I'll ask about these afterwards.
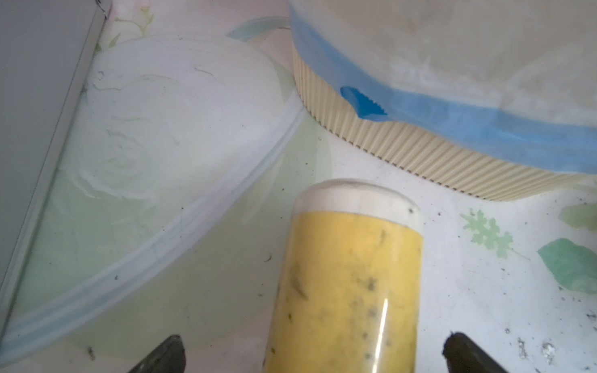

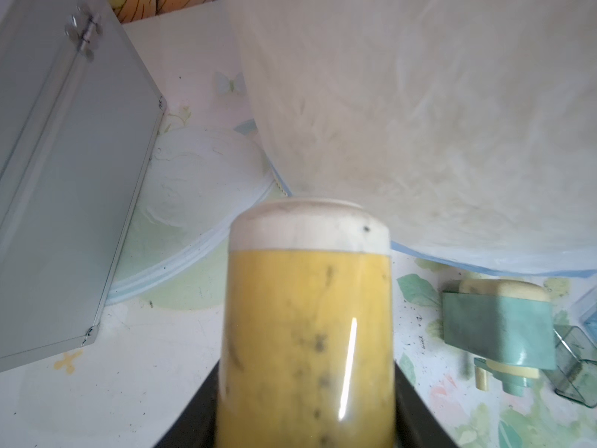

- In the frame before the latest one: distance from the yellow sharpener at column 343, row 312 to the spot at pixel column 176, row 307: 11 centimeters
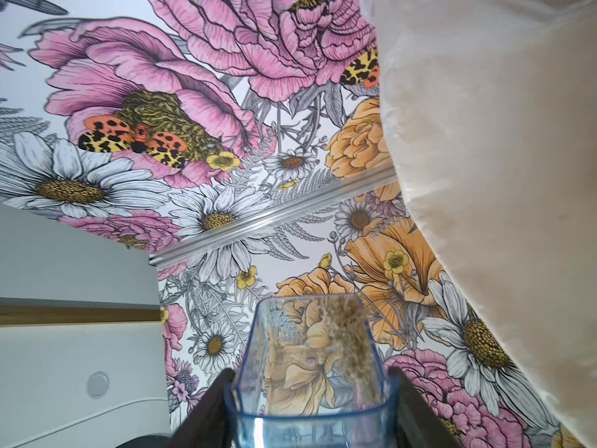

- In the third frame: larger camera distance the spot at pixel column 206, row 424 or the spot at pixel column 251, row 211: the spot at pixel column 251, row 211
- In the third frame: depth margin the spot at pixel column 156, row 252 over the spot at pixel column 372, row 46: 42 centimeters
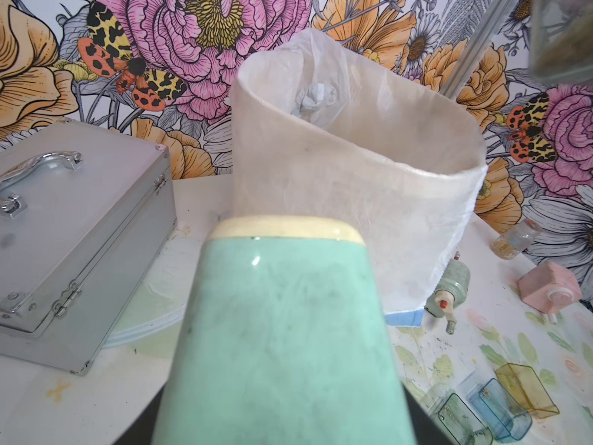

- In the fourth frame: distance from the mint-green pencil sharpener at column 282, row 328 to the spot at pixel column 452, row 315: 48 centimeters
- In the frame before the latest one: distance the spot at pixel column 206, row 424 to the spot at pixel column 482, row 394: 65 centimeters
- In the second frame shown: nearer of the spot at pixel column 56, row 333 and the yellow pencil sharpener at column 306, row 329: the yellow pencil sharpener at column 306, row 329
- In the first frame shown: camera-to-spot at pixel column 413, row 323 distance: 8 centimeters
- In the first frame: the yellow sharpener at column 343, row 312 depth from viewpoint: 7 centimeters
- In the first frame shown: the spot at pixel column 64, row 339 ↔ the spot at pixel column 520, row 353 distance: 25 centimeters
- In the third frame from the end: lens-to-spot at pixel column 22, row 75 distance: 15 centimeters
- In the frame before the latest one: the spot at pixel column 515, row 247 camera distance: 16 centimeters
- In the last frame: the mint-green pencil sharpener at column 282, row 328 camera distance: 6 centimeters
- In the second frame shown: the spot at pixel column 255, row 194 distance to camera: 29 centimeters
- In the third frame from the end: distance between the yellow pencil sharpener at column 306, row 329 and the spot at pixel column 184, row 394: 25 centimeters
